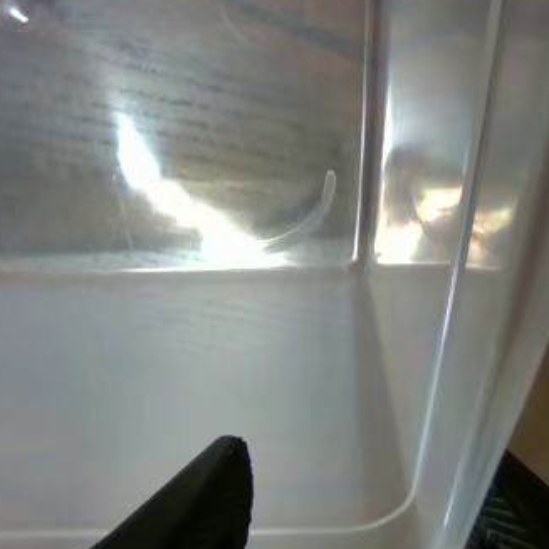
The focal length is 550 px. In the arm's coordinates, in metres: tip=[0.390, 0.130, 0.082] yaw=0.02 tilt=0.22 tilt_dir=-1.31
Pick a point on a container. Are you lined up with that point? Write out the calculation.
Container: at (203, 197)
Going straight down, the gripper lands at: (331, 211)
Gap right in the picture ~ -0.039 m
Gap up in the picture ~ 0.005 m
Picture right, in the arm's axes = (cos(yaw), sin(yaw)) = (cos(0.02), sin(0.02)) = (1.000, 0.020)
Picture up, in the arm's axes = (-sin(yaw), cos(yaw)) = (-0.020, 1.000)
Move = gap right * picture right + gap up * picture up = -0.039 * (1.000, 0.020) + 0.005 * (-0.020, 1.000) = (-0.039, 0.004) m
New position = tip + move = (0.390, 0.130) + (-0.039, 0.004) = (0.351, 0.134) m
Length of the move = sqrt((-0.039)**2 + 0.004**2) = 0.039 m
Lined up (within 0.02 m)? 0.039 >= 0.02, so no
